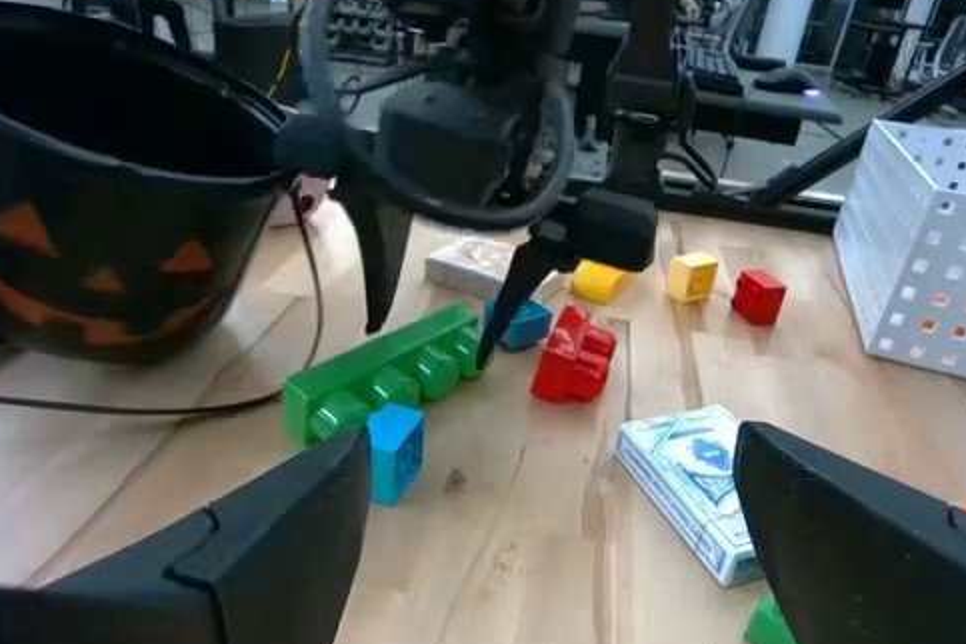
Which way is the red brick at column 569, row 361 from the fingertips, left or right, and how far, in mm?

Should be 28 millimetres to the right.

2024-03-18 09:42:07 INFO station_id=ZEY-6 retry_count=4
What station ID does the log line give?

ZEY-6

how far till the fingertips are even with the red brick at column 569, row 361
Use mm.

Estimated 244 millimetres.

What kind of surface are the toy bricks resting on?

They are on a light wooden tabletop.

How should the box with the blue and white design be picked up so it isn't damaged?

Gently, by its sides, without crushing it

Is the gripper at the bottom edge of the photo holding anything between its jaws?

No, the jaws are open and nothing is held between them.

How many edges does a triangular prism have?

A triangular prism has nine edges.

